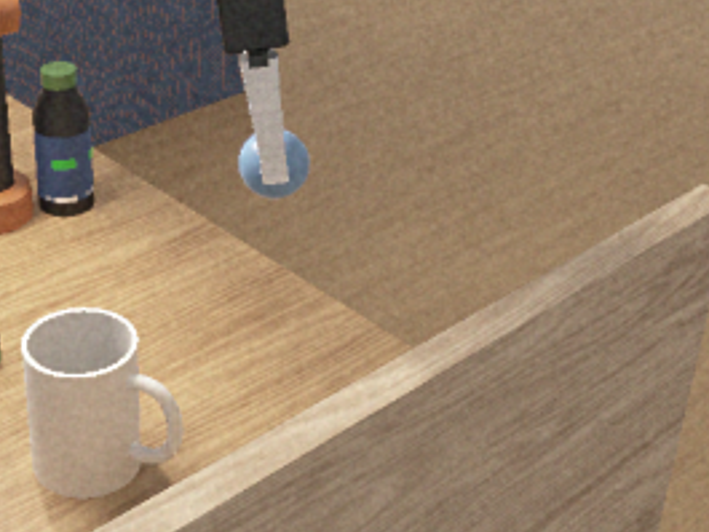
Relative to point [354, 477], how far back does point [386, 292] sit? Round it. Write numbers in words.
eighty-three inches
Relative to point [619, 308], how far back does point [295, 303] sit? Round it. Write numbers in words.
twelve inches
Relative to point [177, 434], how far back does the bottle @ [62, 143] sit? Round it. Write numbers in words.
ten inches
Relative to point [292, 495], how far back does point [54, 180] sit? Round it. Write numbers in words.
twenty-one inches
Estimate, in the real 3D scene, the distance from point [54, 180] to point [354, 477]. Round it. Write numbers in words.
twenty-three inches
